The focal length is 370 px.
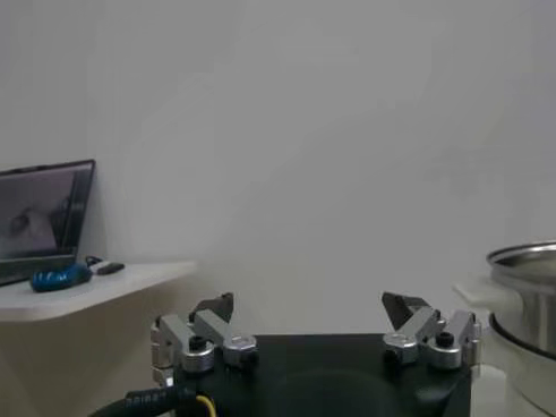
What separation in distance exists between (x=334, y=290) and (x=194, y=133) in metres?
0.413

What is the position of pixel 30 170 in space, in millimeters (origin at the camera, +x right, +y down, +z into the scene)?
(-549, -84, 836)

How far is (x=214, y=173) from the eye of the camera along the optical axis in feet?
2.437

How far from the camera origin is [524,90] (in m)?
0.608

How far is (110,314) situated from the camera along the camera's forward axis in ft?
2.633

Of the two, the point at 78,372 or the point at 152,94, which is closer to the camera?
the point at 152,94

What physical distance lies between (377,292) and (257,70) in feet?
1.560

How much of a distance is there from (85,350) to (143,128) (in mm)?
499

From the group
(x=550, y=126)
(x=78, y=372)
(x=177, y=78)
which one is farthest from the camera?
(x=78, y=372)

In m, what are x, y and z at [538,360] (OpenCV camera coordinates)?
(0.228, 0.133, 0.313)

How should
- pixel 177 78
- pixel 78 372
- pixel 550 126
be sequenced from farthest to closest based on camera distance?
pixel 78 372 > pixel 177 78 > pixel 550 126

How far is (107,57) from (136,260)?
0.435m

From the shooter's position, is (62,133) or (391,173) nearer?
(391,173)

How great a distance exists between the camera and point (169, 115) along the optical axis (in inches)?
30.18

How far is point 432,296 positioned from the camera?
64.7 centimetres

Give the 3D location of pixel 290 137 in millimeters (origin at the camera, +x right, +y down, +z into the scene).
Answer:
(24, -133, 705)

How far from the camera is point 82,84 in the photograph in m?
0.817

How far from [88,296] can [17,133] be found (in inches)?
23.85

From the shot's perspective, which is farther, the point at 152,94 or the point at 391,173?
the point at 152,94

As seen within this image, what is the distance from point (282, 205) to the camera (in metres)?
0.710

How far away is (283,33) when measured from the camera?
707 millimetres

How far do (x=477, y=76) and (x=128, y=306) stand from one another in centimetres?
80.4

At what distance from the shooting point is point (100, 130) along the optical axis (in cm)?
80.6
